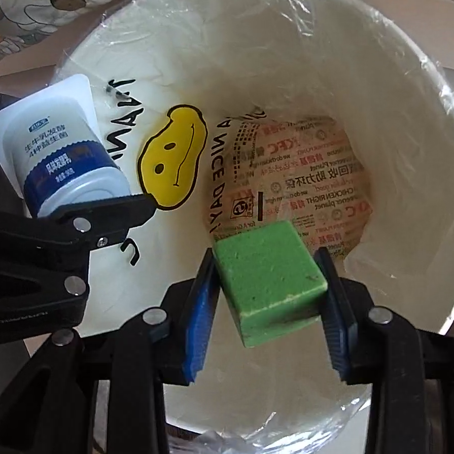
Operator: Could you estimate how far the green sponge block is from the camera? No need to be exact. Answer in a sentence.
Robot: I'd estimate 89 mm.
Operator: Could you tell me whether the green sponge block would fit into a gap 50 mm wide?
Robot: yes
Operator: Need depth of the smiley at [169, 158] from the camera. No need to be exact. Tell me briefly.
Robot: Looks like 289 mm.
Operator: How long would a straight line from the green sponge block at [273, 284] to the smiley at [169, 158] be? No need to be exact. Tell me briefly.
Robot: Roughly 227 mm.
